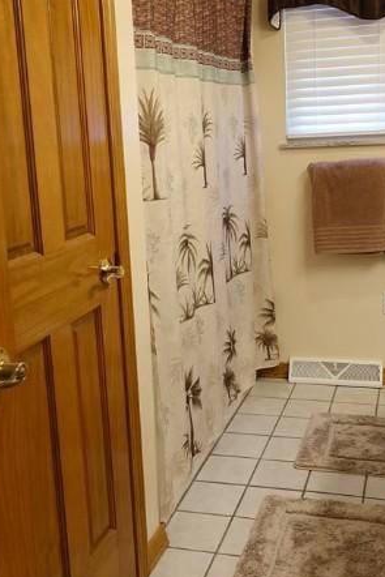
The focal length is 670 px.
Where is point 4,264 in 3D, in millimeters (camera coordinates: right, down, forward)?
(-295, -39, 1059)

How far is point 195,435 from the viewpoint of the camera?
250 cm

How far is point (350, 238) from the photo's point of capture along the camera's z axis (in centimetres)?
309

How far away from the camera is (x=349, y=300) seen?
329 cm

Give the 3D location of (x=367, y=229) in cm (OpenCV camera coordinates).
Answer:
(81, -28, 305)

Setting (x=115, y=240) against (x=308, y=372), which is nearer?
(x=115, y=240)

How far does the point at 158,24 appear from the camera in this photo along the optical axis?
6.78 feet

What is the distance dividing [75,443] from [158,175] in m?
0.89

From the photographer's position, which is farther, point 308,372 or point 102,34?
point 308,372

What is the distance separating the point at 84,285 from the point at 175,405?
83 cm

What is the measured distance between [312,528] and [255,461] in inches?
19.2

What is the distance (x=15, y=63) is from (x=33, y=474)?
83 cm

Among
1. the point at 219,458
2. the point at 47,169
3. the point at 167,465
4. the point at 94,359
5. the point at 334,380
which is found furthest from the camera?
the point at 334,380

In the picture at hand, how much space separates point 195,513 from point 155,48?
1523 mm

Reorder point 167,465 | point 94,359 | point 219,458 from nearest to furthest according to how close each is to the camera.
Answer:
point 94,359, point 167,465, point 219,458

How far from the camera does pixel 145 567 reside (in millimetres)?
1968

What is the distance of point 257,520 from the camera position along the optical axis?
2.22 meters

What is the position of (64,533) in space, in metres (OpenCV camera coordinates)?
(-0.28, 0.54, 1.55)

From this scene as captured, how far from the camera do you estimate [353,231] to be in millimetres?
3077

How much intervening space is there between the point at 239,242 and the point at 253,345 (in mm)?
550

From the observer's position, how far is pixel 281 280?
11.1 ft

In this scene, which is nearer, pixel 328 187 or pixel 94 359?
pixel 94 359

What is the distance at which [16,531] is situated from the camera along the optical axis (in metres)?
1.12
